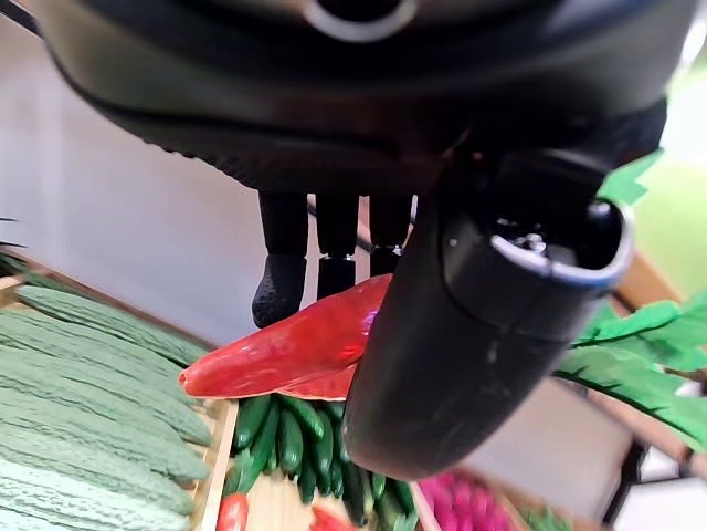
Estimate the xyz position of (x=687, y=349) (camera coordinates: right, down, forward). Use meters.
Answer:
(0.107, 0.024, 0.113)

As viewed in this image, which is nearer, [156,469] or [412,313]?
[412,313]

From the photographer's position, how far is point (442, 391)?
0.234ft

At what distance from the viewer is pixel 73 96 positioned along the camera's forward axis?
70.0 centimetres

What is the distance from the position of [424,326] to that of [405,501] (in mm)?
683

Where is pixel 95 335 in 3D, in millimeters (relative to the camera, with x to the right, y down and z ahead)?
(-439, 92, 543)

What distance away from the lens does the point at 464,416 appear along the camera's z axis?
7.4 cm

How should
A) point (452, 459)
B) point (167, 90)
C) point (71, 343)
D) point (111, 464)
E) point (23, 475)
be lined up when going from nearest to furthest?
point (167, 90) → point (452, 459) → point (23, 475) → point (111, 464) → point (71, 343)

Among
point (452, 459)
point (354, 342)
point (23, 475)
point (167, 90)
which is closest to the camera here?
point (167, 90)

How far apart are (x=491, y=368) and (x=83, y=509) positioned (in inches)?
17.08

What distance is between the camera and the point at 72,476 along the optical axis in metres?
0.337

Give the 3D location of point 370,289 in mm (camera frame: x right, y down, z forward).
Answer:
(0, 4, 120)

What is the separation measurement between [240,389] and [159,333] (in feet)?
1.945

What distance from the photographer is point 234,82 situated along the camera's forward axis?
4.5 cm

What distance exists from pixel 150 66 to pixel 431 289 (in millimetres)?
52

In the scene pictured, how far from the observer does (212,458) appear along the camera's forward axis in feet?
1.537

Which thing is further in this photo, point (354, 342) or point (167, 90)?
point (354, 342)

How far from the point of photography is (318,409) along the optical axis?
69.4 centimetres

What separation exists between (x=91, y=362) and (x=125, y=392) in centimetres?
7.2

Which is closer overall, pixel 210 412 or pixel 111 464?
pixel 111 464

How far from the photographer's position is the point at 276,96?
0.154 ft

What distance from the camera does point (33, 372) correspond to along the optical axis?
417 millimetres

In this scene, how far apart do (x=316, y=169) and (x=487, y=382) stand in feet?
0.177
